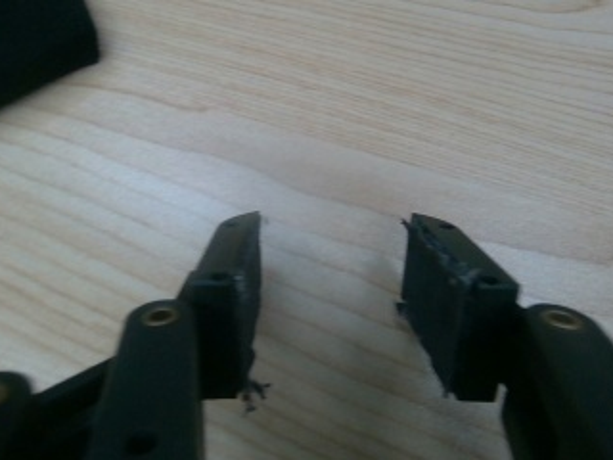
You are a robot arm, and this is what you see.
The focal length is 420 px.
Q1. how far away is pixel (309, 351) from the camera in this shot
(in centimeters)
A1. 10.5 centimeters

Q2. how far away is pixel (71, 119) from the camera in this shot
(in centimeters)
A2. 13.3 centimeters

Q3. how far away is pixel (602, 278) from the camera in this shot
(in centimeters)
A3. 11.5 centimeters

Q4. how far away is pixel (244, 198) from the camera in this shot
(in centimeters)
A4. 12.3 centimeters

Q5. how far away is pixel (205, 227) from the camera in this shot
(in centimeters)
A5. 11.9 centimeters

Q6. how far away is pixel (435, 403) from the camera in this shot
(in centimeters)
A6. 10.1 centimeters

